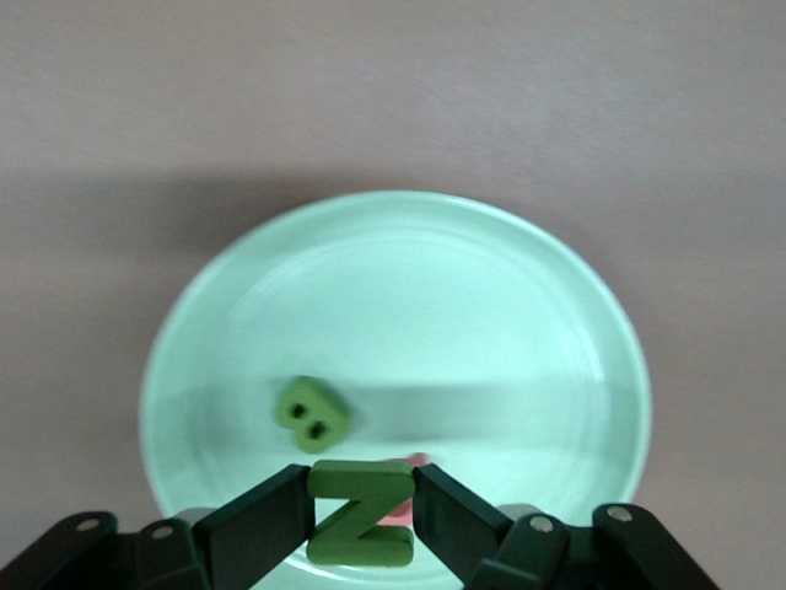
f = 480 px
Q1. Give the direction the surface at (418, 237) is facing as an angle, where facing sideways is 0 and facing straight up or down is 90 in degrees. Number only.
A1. 66

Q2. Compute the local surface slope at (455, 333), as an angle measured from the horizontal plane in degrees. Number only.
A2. 2

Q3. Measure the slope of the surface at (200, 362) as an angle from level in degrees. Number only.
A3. 36

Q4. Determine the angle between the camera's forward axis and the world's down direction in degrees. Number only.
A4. 15

